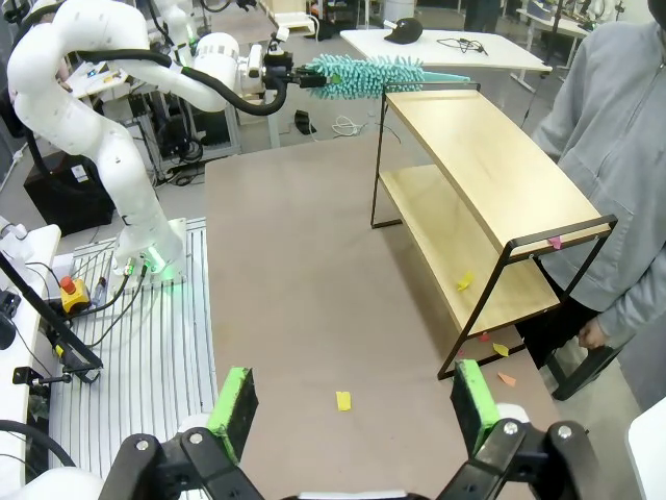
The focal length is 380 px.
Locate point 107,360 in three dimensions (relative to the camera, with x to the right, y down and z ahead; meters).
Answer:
(-0.565, 0.259, 0.809)

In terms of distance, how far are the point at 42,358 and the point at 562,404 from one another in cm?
184.3

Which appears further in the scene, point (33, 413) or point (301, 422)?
point (33, 413)

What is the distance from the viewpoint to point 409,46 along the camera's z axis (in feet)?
5.830

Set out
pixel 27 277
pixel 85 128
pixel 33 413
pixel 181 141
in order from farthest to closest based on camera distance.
pixel 181 141 > pixel 27 277 > pixel 33 413 > pixel 85 128

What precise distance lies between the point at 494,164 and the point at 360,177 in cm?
54.6

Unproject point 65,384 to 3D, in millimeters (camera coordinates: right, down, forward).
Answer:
(-684, 325, 755)

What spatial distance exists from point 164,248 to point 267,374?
0.516 metres

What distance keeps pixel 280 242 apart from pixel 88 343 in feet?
1.935

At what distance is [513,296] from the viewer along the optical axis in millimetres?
565

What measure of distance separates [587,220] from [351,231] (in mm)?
544

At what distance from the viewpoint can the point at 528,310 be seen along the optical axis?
1.787 ft

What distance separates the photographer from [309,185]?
0.989 metres

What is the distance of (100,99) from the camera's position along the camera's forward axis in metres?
2.039

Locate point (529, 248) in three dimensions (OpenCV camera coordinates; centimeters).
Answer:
(22.8, -1.1, 39.3)

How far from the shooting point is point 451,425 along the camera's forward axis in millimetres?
586

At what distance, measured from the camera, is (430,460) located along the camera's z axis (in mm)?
548

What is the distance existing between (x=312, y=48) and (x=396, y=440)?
4211mm

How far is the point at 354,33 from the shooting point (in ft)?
6.244

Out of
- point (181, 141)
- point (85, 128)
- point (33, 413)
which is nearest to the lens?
point (85, 128)

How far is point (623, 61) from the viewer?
470 mm

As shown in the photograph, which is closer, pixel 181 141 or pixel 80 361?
pixel 80 361

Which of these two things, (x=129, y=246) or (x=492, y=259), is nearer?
(x=492, y=259)
